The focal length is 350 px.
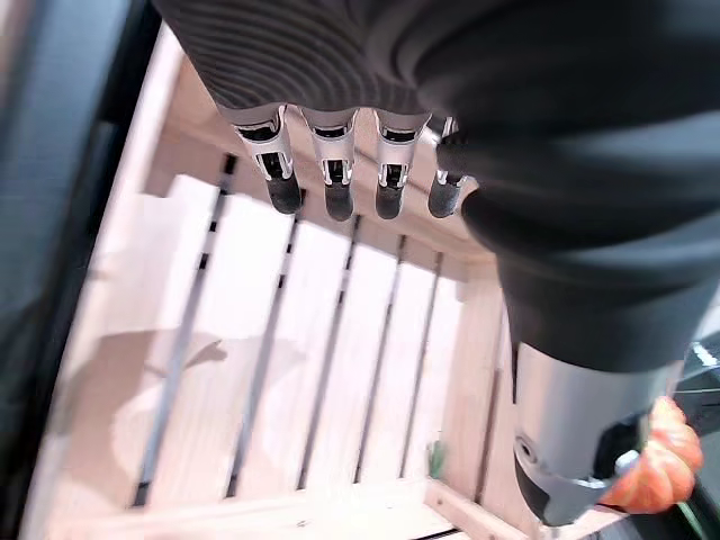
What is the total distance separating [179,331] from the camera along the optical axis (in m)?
0.30

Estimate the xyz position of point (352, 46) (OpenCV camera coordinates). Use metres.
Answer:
(-0.003, -0.046, 0.066)

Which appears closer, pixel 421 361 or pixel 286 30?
pixel 286 30

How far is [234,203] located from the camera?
12.58 inches

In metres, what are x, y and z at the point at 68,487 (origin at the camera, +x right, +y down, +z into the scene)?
(-0.218, 0.143, 0.255)

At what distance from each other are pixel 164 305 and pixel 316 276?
0.14 meters

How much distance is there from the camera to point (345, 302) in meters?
0.40

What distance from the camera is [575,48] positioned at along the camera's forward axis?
4.3cm

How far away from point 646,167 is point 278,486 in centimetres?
40.3

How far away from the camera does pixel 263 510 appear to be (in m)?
0.32

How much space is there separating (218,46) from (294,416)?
0.36m

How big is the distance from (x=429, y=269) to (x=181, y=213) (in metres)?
0.30

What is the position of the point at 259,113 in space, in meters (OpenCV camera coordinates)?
(-0.032, -0.052, 0.104)

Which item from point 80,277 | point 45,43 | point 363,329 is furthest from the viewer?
point 363,329

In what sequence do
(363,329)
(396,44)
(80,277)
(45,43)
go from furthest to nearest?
1. (363,329)
2. (80,277)
3. (45,43)
4. (396,44)

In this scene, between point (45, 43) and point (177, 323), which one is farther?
point (177, 323)

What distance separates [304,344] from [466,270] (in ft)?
0.90

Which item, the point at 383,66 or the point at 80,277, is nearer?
the point at 383,66

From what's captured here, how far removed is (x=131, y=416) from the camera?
0.28 meters

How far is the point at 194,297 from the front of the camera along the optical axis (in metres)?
0.30

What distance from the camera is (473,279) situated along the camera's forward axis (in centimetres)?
52.8

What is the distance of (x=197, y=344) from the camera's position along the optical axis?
1.017 feet

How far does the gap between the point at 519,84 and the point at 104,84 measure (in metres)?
0.20
